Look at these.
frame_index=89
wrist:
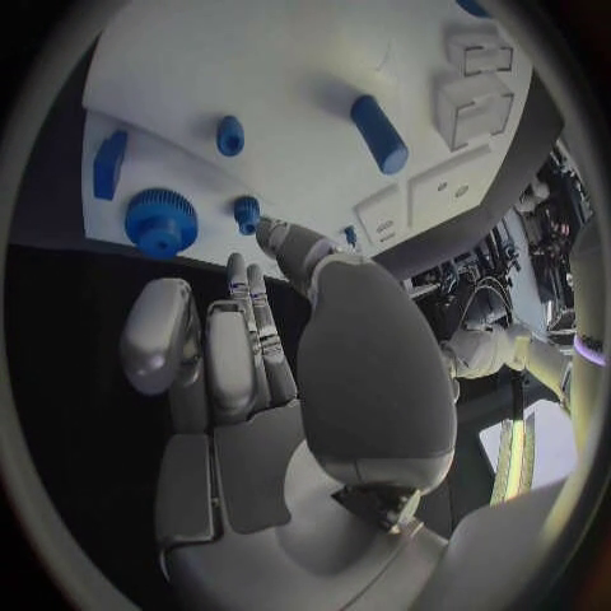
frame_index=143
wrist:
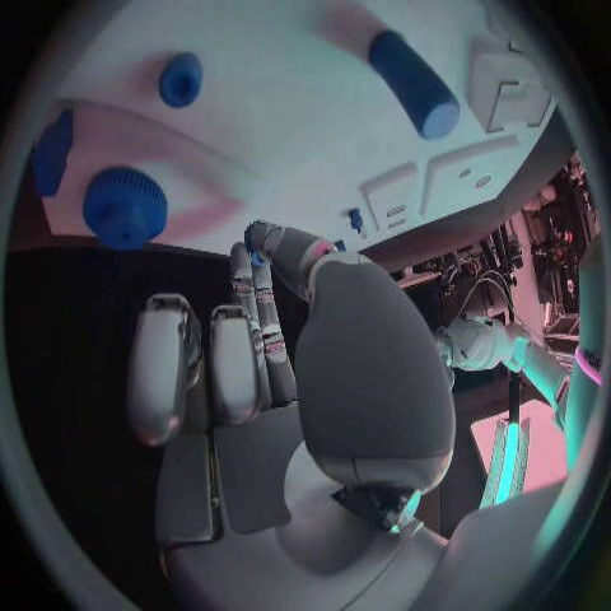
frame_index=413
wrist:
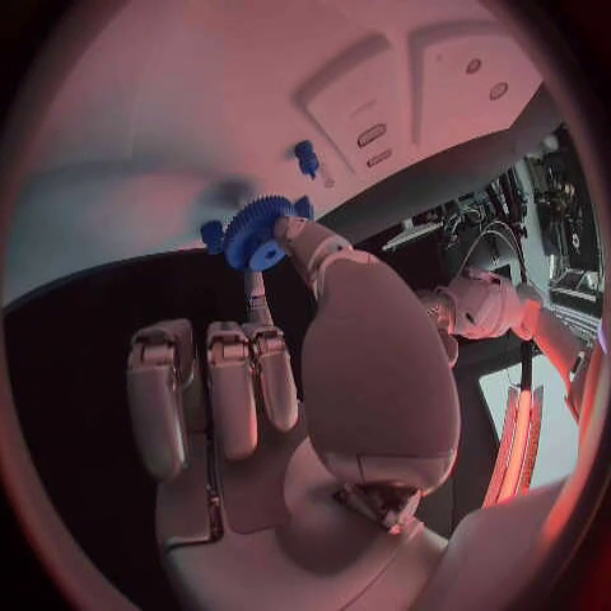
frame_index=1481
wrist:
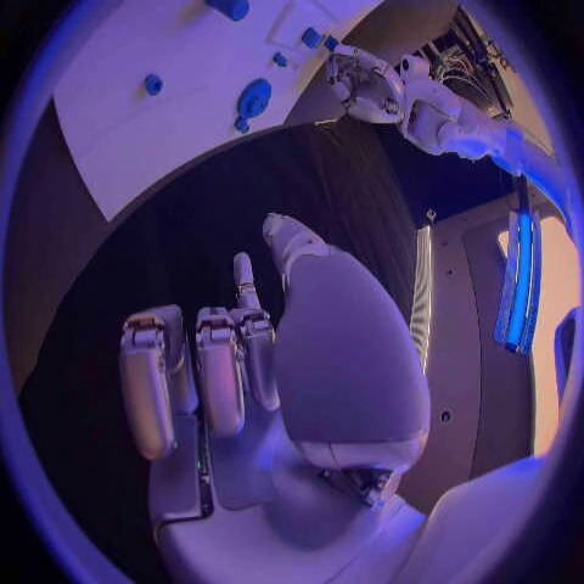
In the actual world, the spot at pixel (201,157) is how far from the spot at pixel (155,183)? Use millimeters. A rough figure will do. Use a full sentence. distance from the spot at pixel (201,157) to the spot at pixel (155,183) is roughly 85 mm
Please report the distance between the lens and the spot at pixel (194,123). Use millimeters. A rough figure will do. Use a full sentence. Measured from the camera, the spot at pixel (194,123) is 148 mm away.
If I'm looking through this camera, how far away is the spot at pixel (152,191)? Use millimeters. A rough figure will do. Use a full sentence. The distance from the camera to the spot at pixel (152,191) is 177 mm.
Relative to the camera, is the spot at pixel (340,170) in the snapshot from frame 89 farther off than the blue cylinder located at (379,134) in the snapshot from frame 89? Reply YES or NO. YES.
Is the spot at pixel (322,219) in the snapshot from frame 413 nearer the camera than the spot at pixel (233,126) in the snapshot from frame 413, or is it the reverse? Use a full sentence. The spot at pixel (322,219) in the snapshot from frame 413 and the spot at pixel (233,126) in the snapshot from frame 413 differ in depth, and the closer of them is the spot at pixel (233,126) in the snapshot from frame 413.
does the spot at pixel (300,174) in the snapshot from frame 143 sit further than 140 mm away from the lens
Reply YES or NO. NO.
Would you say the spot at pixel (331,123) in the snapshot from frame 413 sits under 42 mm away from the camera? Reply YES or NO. NO.
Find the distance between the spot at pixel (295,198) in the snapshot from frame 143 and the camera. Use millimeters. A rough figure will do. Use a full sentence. The distance between the lens and the spot at pixel (295,198) in the snapshot from frame 143 is 134 mm.
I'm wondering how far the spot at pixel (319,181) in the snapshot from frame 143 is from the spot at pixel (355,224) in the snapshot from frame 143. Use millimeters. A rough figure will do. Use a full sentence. The distance separating the spot at pixel (355,224) in the snapshot from frame 143 and the spot at pixel (319,181) in the snapshot from frame 143 is roughly 67 mm.
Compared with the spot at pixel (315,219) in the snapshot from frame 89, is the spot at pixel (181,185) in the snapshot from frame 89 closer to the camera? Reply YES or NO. YES.
